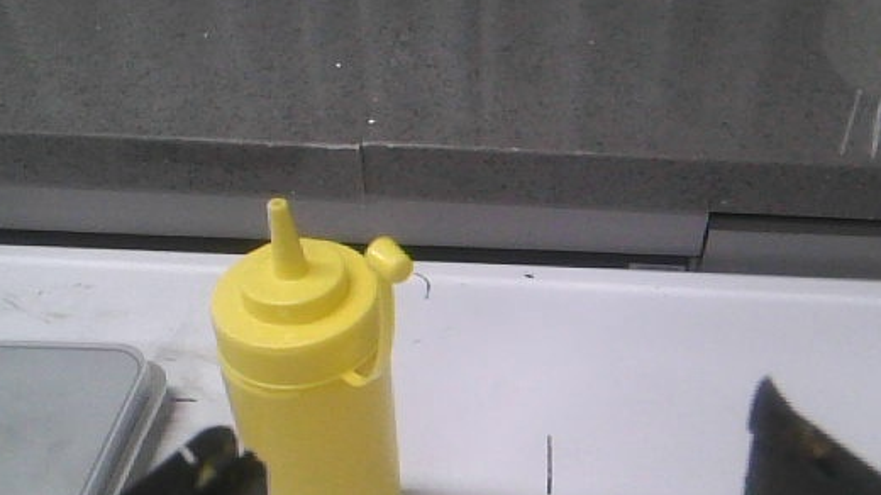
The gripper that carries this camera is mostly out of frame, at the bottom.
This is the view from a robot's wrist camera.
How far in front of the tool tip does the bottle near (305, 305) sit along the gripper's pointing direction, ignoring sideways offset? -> About 6.3 inches.
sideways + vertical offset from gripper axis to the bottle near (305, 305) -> Left 2.5 inches and down 1.8 inches.
